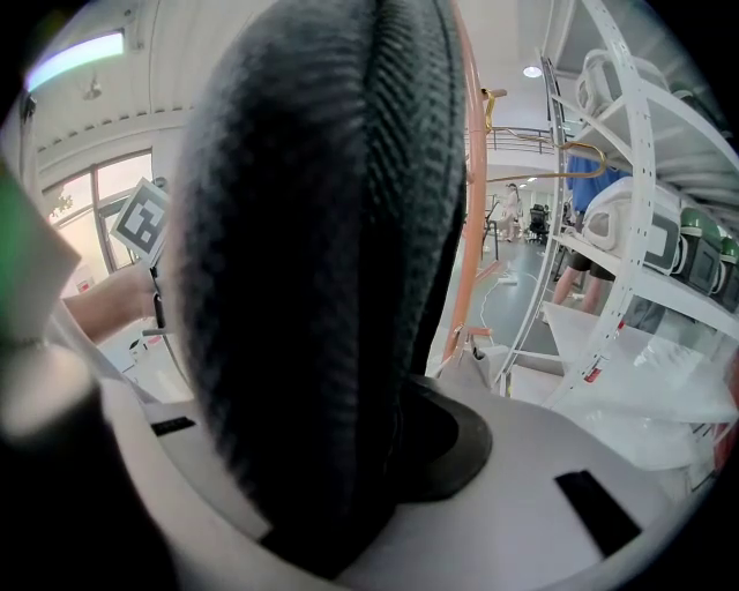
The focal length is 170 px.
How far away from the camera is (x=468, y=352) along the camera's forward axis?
37.2 centimetres

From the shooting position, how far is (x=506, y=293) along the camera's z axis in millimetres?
1534

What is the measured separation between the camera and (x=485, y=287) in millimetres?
1672

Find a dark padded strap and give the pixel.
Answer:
[311, 266]

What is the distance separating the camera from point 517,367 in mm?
900

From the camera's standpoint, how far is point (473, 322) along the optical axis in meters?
1.22

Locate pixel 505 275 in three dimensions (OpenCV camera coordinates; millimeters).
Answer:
(1766, -190, 1923)

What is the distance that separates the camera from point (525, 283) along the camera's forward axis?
66.66 inches

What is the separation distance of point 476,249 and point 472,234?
1.30 inches

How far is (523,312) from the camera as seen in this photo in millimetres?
1240

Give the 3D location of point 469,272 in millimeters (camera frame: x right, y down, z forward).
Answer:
(218, -37, 348)

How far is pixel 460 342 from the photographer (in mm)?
395

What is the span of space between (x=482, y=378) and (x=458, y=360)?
0.07 m
